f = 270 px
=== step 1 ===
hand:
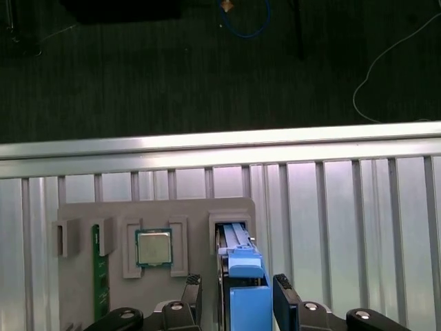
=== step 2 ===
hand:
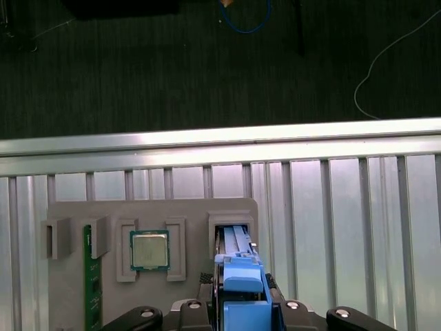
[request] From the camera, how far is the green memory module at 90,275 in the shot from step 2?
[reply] 247 mm
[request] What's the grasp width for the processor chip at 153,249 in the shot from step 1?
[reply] 35 mm
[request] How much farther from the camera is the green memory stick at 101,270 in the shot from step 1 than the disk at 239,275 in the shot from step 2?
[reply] 140 mm
